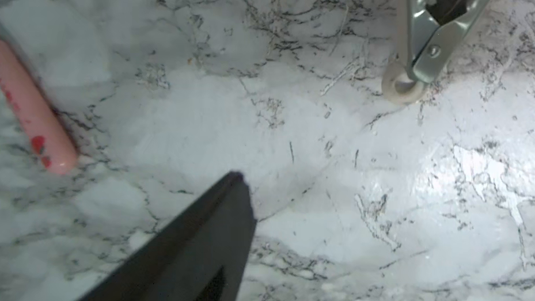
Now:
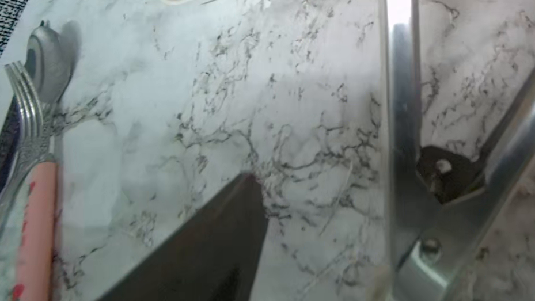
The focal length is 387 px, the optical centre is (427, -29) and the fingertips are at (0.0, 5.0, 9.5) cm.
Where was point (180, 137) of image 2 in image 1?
[162, 2]
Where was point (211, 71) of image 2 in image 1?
out of view
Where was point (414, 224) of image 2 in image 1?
[423, 36]
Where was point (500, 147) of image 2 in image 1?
out of view
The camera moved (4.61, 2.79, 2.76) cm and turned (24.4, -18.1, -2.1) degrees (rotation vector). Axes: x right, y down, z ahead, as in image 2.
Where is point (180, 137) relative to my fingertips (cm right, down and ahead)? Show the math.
Same point in image 1: (162, 2)
Lens distortion: small
Corrected for the turn = (162, 2) rotated by (-24.4, 18.1, 2.1) degrees = (291, 159)
Disparity in x = 291 − 180 = 111 px
Pixels from centre = 291 − 427 = -136 px
Depth = (focal length × move right − pixels from centre × move ahead) / disparity = (387 × 4.61 − (-136) × 2.76) / 111 = (1784.07 − (-375.36)) / 111 = 2159.43 / 111 = 19.5 cm
Right of the camera ≈ -12.5 cm
Down from the camera ≈ 7.9 cm
From the fingertips = (right, down, depth) − fingertips = (-12.5, 7.9, 19.5) − (0.0, 5.0, 9.5) = (-12.5, 2.9, 10.0) cm
Between the fingers? no
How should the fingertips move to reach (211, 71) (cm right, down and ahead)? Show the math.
Same point in image 1: out of view, so can't triangulate
Depth by eye ≈ 20.0 cm
Right of the camera ≈ -11.2 cm
Down from the camera ≈ 4.8 cm
From the fingertips = (right, down, depth) − fingertips = (-11.2, 4.8, 20.0) − (0.0, 5.0, 9.5) = (-11.2, -0.2, 10.5) cm
Between the fingers? no
